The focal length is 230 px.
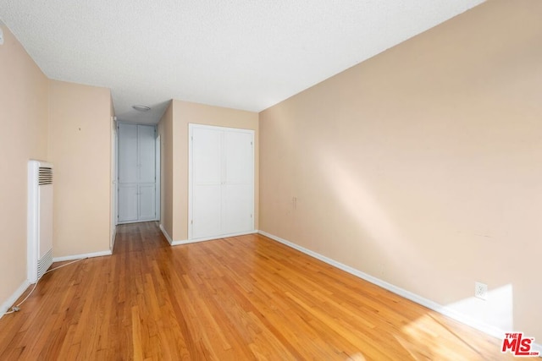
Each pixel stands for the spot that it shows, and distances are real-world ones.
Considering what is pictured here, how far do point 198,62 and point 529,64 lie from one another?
2.92 meters

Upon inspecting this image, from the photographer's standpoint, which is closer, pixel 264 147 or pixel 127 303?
pixel 127 303

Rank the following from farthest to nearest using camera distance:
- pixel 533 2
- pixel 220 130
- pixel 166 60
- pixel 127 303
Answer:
pixel 220 130 > pixel 166 60 > pixel 127 303 > pixel 533 2

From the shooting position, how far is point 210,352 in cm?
158

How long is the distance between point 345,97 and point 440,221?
5.83ft

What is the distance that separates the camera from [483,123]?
1823mm

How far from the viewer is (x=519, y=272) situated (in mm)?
1651

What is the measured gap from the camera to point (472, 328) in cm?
186

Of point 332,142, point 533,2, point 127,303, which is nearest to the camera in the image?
point 533,2

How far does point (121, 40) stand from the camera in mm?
2295

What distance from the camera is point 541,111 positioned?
5.11ft

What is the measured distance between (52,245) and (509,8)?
17.4 feet

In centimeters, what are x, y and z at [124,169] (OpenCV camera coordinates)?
(-369, -28, 589)

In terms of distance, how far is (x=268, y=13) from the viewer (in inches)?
76.0

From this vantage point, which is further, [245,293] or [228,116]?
[228,116]

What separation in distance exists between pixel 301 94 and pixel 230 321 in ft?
10.6

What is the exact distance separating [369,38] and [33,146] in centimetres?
382

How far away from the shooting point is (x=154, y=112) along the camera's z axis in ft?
16.0

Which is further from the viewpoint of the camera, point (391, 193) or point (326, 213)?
point (326, 213)

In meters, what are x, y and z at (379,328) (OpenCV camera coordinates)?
(0.86, 1.16, 1.84)

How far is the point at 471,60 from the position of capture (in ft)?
6.14

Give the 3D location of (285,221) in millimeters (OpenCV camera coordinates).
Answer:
(261, 730, 4121)

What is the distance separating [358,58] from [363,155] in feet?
3.64
